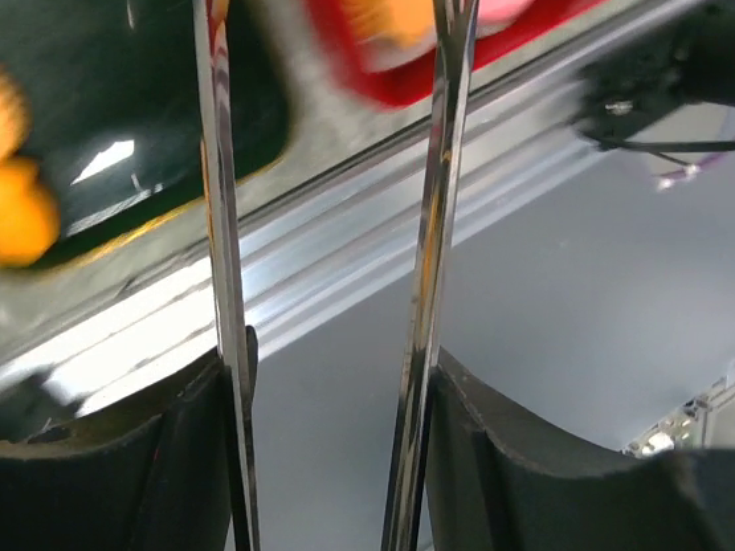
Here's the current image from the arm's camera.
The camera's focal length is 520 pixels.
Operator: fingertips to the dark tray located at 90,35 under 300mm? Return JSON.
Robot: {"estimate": true}
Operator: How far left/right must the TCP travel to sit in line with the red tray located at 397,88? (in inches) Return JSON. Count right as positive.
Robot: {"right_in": 1.0}
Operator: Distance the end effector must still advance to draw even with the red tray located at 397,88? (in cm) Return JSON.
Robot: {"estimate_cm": 16.6}
